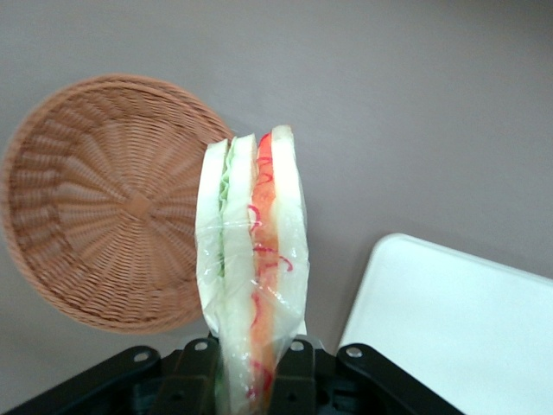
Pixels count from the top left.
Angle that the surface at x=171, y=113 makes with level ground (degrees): 64
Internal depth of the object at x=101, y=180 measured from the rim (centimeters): 4.4
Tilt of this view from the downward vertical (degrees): 6
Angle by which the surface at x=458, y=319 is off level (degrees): 1
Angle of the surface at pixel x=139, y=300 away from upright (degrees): 30
